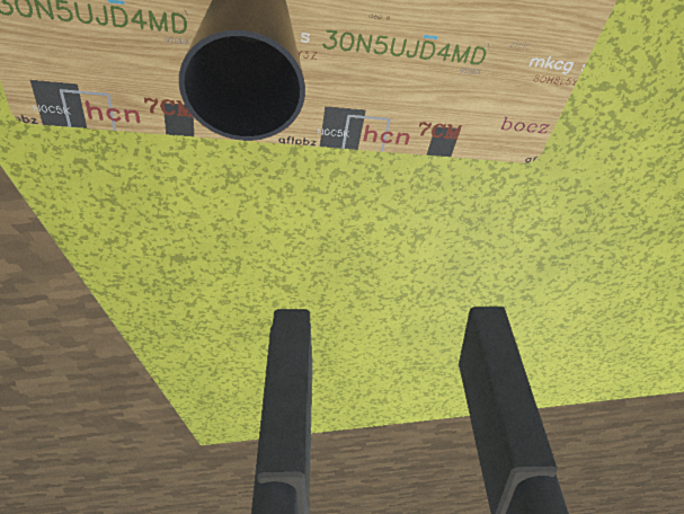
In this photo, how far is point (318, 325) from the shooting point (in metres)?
0.648

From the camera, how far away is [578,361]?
74.4 cm

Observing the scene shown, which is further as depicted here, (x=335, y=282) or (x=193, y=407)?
(x=193, y=407)

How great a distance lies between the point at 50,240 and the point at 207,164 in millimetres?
1243

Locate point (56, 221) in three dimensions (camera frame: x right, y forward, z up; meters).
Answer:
(-0.249, 0.508, 0.031)

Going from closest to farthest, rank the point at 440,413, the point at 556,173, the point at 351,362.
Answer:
the point at 556,173 → the point at 351,362 → the point at 440,413

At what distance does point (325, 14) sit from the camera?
38.3 cm

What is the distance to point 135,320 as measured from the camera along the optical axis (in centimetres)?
62.1

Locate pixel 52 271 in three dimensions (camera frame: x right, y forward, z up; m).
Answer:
(-0.803, 1.614, -0.039)

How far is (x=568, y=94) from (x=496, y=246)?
0.565ft

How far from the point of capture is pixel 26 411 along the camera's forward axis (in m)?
2.189

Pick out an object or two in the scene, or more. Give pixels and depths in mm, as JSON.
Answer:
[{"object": "cup", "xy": [243, 68], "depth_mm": 373}]

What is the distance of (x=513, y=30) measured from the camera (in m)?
0.399

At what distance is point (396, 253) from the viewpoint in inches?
22.26

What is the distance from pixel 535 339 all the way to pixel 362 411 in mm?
263

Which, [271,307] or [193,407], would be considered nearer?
[271,307]

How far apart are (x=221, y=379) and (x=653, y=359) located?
0.558m

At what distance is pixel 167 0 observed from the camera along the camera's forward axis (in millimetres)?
370
